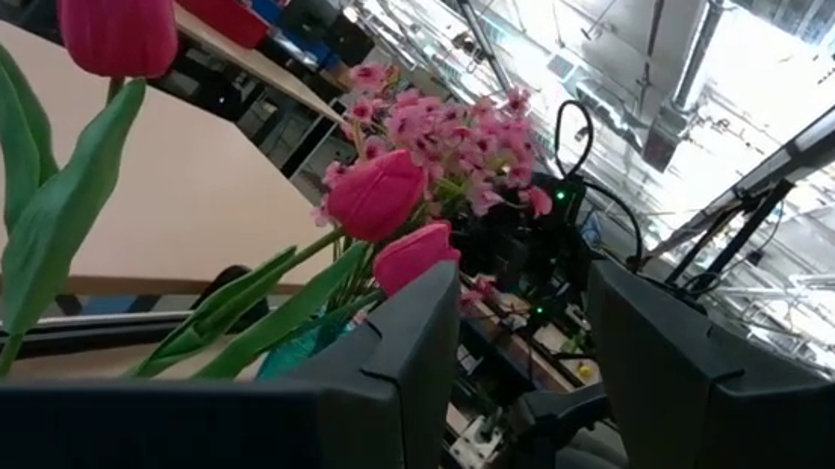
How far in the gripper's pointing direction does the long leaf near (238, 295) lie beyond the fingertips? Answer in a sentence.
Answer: Projected onto the approach axis, the distance from the fingertips to the long leaf near (238, 295) comes to 9.0 centimetres.
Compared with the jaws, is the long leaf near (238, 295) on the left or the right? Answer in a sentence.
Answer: Relative to the gripper, the long leaf near (238, 295) is on the left.
